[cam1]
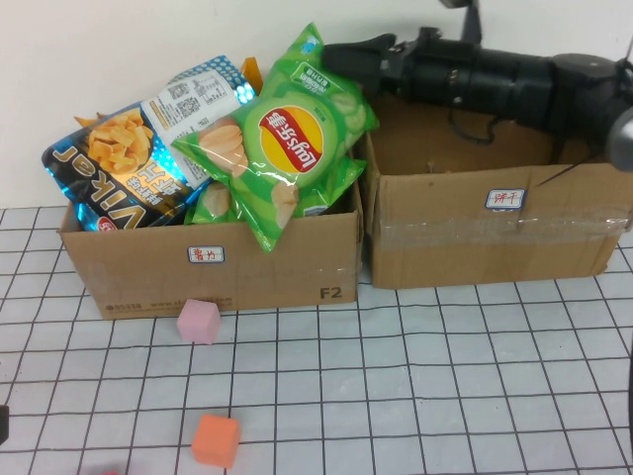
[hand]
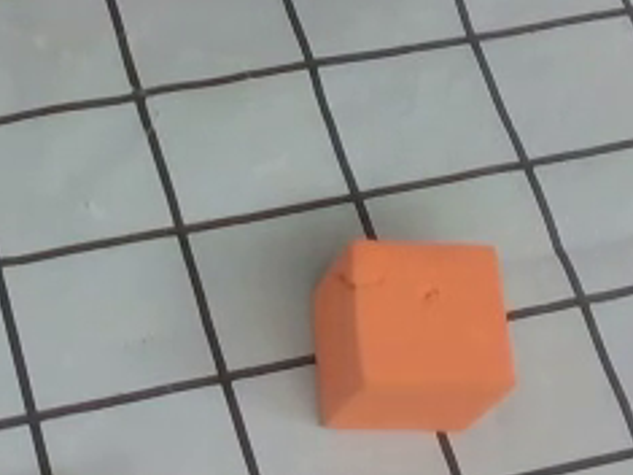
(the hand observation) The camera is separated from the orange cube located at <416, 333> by 0.369 metres.
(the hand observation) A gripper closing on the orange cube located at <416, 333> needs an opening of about 0.048 metres.
